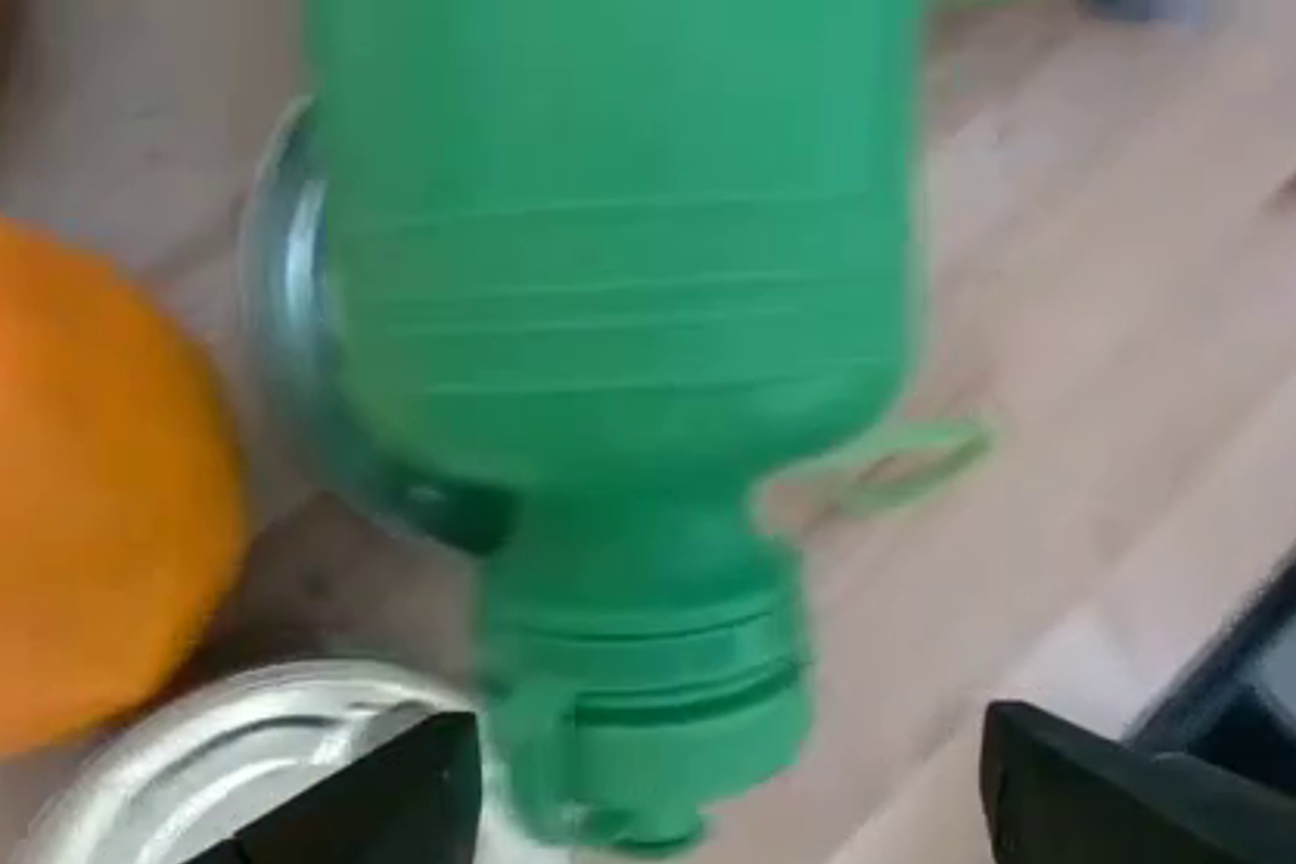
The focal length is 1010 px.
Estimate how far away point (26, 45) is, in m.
0.153
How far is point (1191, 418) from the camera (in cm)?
26.4
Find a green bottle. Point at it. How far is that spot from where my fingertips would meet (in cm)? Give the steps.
Where the fingertips would meet: at (726, 740), depth ≈ 11.0 cm
Green bottle: at (613, 160), depth ≈ 8.9 cm
Ahead = object depth − fingertip depth = 8.9 − 11.0 = -2.1 cm
Right of the fingertips ≈ -1.2 cm
Down from the fingertips ≈ -5.5 cm
Distance = √(ahead² + right² + down²) = √((-2.1)² + (-1.2)² + (-5.5)²) = 6.0 cm
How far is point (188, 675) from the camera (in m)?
0.173
